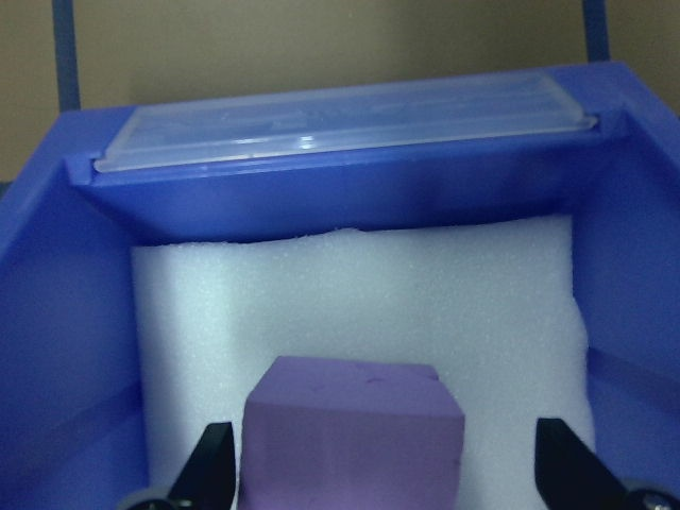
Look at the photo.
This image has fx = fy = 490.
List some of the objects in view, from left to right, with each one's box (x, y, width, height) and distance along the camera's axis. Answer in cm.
- blue plastic bin: [0, 64, 680, 446]; 15.0 cm
- white foam sheet: [133, 216, 461, 294]; 18.7 cm
- purple block: [238, 357, 226, 153]; 12.9 cm

